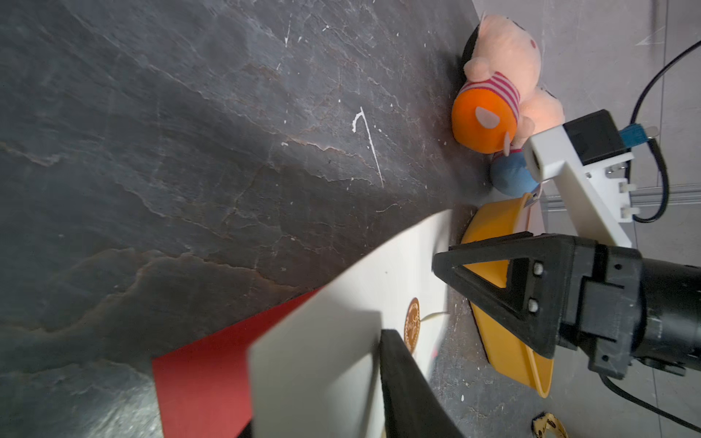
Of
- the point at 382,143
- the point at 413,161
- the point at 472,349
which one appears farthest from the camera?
the point at 472,349

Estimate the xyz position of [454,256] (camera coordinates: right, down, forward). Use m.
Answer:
(0.078, 0.032, 0.181)

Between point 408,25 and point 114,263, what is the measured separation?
0.327 meters

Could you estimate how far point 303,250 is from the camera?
0.168m

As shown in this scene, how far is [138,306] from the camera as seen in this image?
0.110 meters

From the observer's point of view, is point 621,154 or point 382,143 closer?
point 621,154

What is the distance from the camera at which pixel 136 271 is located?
0.110 meters

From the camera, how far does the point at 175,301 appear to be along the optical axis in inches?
4.67

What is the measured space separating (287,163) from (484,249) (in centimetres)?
14.6

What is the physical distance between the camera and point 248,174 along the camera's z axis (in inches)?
5.78

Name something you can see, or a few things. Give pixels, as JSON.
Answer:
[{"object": "mustard storage box", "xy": [489, 227]}]

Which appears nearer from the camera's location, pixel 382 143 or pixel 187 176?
pixel 187 176

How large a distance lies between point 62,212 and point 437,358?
315 mm

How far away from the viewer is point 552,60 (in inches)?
19.45

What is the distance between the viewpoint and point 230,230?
0.138 metres

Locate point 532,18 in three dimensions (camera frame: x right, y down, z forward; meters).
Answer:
(0.338, -0.329, 0.451)

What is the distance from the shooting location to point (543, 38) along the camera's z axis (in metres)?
0.469

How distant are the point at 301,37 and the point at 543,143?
0.610 feet
